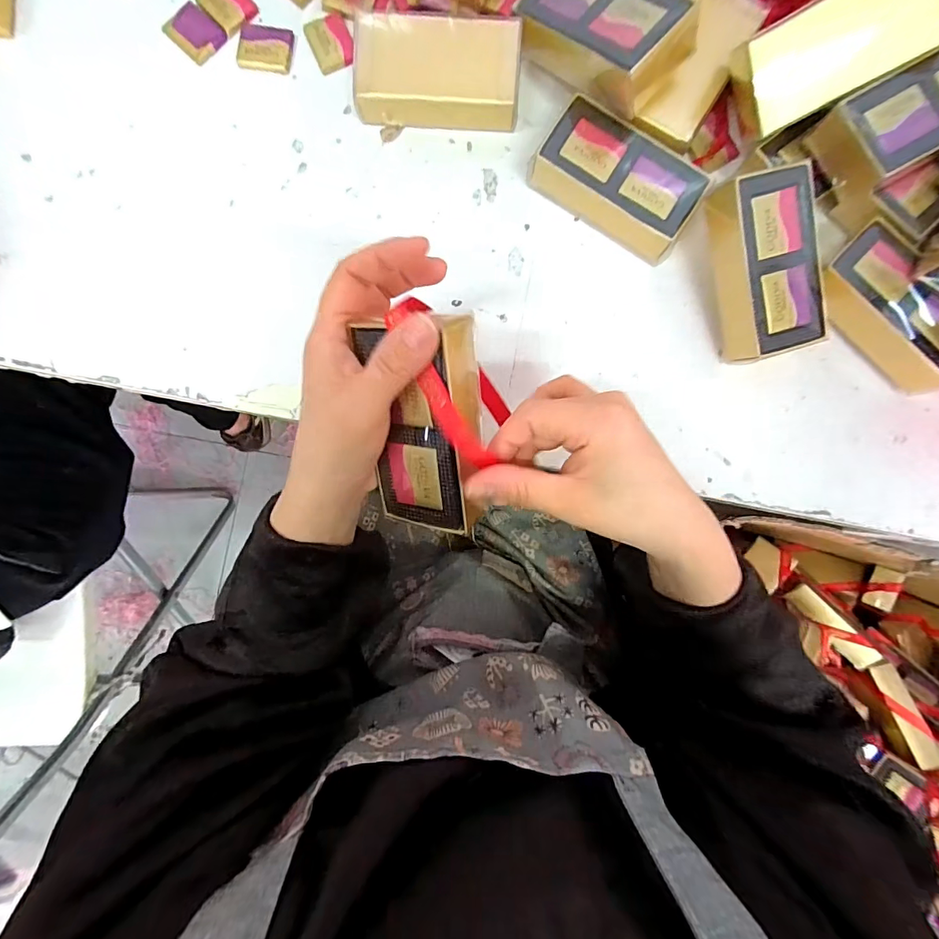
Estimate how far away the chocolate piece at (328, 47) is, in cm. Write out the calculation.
Edge pixels: (316, 18), (339, 70)
Actual size ≈ 4.4 cm
Size in pixels = √((339 − 316)² + (70 − 18)²) = 57 px
Focal length ≈ 450 px
Distance = focal length × actual size ÷ size in pixels = 450 × 4.4 ÷ 57 = 34.7 cm
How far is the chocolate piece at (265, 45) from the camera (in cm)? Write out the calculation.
Edge pixels: (238, 44), (293, 52)
Actual size ≈ 4.3 cm
Size in pixels = √((293 − 238)² + (52 − 44)²) = 56 px
Distance = focal length × actual size ÷ size in pixels = 450 × 4.3 ÷ 56 = 34.6 cm
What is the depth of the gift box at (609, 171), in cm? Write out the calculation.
Edge pixels: (547, 136), (685, 225)
Actual size ≈ 11.8 cm
Size in pixels = √((685 − 547)² + (225 − 136)²) = 164 px
Distance = focal length × actual size ÷ size in pixels = 450 × 11.8 ÷ 164 = 32.4 cm
